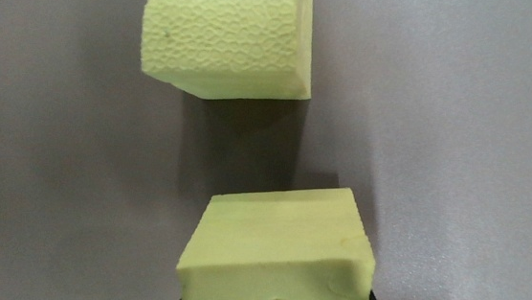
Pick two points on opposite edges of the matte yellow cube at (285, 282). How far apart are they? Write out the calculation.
Physical size ~ 5.8 cm
Endpoints: (181, 282), (370, 282)
Size in the image = 370 - 181 = 189 px
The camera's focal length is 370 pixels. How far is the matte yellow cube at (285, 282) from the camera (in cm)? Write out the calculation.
Distance = focal length * physical size / size in the image = 370 * 5.8 / 189 = 11.4 cm
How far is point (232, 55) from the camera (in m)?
0.139
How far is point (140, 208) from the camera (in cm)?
19.7
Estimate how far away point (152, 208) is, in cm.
19.6
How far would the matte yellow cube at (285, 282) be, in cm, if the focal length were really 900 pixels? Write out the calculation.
Distance = focal length * physical size / size in the image = 900 * 5.8 / 189 = 27.6 cm
